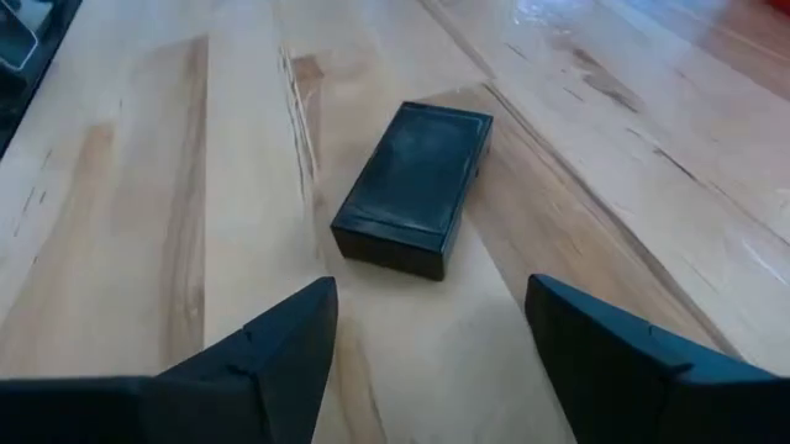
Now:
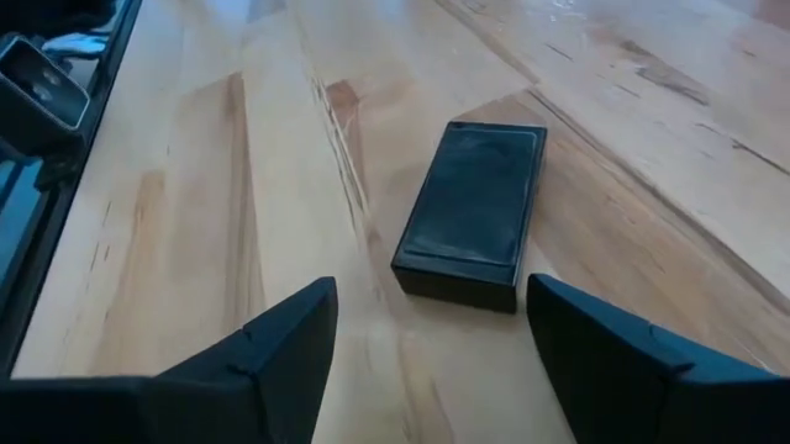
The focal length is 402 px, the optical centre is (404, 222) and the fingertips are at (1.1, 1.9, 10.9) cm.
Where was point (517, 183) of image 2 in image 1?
[458, 163]
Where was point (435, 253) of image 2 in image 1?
[373, 218]
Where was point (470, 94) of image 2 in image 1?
[430, 81]
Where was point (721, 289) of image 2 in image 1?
[626, 273]
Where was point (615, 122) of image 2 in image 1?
[557, 120]
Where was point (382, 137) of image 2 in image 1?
[339, 112]
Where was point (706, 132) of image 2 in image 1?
[633, 137]
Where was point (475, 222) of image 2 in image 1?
[415, 193]
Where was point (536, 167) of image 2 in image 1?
[478, 149]
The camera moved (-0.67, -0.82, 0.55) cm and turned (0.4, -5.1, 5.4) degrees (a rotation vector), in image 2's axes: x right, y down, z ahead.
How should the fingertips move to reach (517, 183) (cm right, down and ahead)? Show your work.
Same point in image 1: (458, 163)
Lens distortion: small
Without the rotation = (458, 163) rotated by (-0.4, 5.1, -5.4) degrees = (489, 158)
Shift in x = 489 - 517 = -28 px
Pixels from centre = 489 - 404 = 85 px
Depth = (focal length * move right - pixels from centre * move ahead) / shift = (402 * (-0.67) - 85 * 0.55) / (-28) = (-269.34 - 46.75) / (-28) = -316.09 / (-28) = 11.3 cm
Right of the camera = (x - centre x) * depth / focal length = (517 - 404) * 11.3 / 402 = 3.2 cm
Down from the camera = (y - centre y) * depth / focal length = (183 - 222) * 11.3 / 402 = -1.1 cm
Offset = (right, down, depth) - fingertips = (3.2, -1.1, 11.3) - (1.1, 1.9, 10.9) = (2.1, -3.0, 0.4) cm
Is that point where the fingertips would close? no
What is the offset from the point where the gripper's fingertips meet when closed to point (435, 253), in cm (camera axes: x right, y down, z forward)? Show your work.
Same point in image 1: (373, 218)
Lens distortion: small
Without the rotation = (373, 218) rotated by (-0.4, 5.1, -5.4) degrees = (409, 222)
Shift in y = 222 - 253 = -31 px
Pixels from centre = 222 - 222 = 0 px
Depth = (focal length * move down - pixels from centre * move ahead) / shift = (402 * (-0.82) - 0 * 0.55) / (-31) = (-329.64 - 0) / (-31) = -329.64 / (-31) = 10.6 cm
Right of the camera = (x - centre x) * depth / focal length = (435 - 404) * 10.6 / 402 = 0.8 cm
Down from the camera = (y - centre y) * depth / focal length = (253 - 222) * 10.6 / 402 = 0.8 cm
Offset = (right, down, depth) - fingertips = (0.8, 0.8, 10.6) - (1.1, 1.9, 10.9) = (-0.3, -1.1, -0.3) cm
Is that point where the fingertips would close? maybe
